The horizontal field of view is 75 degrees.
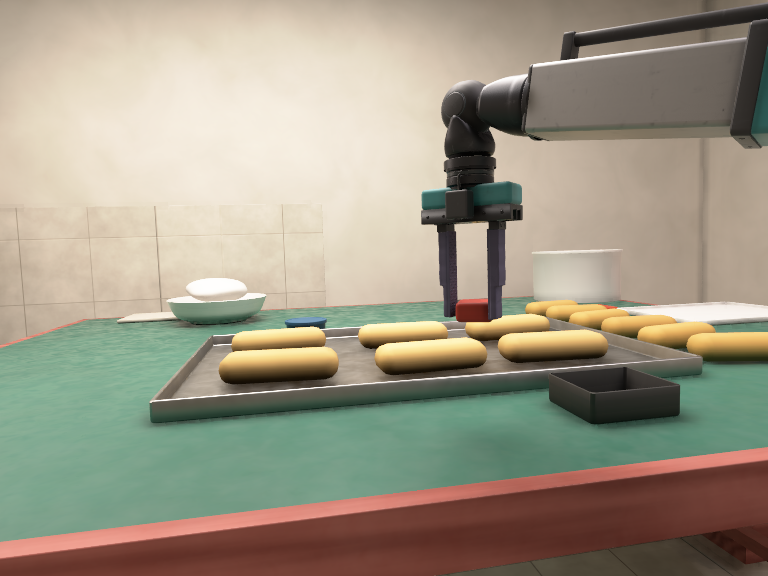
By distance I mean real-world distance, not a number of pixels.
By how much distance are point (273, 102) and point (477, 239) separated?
4.170 feet

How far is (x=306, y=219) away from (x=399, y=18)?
114.2cm

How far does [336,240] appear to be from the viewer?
2.599 meters

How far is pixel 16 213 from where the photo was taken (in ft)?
7.581

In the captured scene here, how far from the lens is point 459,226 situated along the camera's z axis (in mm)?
2719

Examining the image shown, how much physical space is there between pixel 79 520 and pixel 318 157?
226.0 centimetres

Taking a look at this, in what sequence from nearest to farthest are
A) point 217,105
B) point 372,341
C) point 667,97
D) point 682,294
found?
point 667,97 → point 372,341 → point 217,105 → point 682,294

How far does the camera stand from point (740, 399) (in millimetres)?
771

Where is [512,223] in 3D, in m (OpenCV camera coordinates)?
(0.710, -0.356, 2.775)

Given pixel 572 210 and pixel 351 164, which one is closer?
pixel 351 164

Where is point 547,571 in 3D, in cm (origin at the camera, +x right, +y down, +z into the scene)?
(55.2, 95.7, 169.5)

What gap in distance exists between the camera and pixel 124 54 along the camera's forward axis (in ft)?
7.731

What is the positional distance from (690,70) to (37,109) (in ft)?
8.843

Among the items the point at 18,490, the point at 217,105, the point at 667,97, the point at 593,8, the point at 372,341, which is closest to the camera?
the point at 667,97

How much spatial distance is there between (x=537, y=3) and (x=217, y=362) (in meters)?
2.630

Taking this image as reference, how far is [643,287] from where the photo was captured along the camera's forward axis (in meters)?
2.955

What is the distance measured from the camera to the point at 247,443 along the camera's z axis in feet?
2.152

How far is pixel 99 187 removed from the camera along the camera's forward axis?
7.787ft

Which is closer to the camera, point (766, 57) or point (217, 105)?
point (766, 57)

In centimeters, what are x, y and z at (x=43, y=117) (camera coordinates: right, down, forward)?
(-156.6, -78.4, 231.0)

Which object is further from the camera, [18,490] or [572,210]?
[572,210]

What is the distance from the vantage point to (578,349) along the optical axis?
100.7 centimetres

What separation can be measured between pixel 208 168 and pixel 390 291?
1.099m
